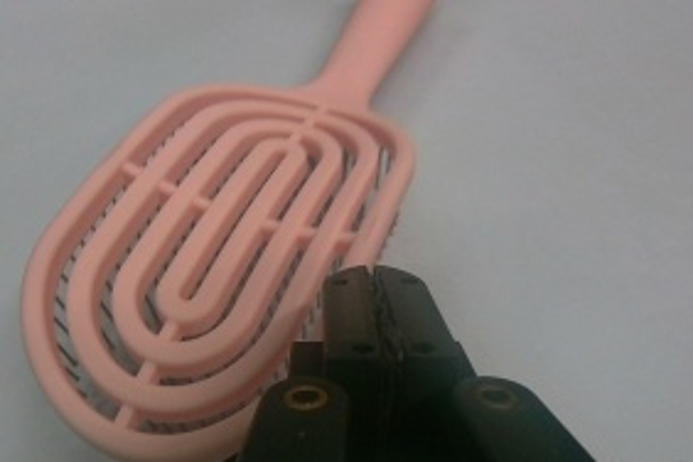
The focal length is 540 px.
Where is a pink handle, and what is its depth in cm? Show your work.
Position in the image: (342, 77)
Edges: (344, 30), (394, 61)
Size in the image = √((394 - 344)² + (61 - 30)²) = 59 px
Real size ≈ 2.1 cm
Depth = focal length × real size / size in the image = 540 × 2.1 / 59 = 19.2 cm
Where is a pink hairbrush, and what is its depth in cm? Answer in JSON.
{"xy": [242, 197], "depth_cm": 13.3}
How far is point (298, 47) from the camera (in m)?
0.222
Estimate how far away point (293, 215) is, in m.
0.123
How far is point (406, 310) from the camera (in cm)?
9.0
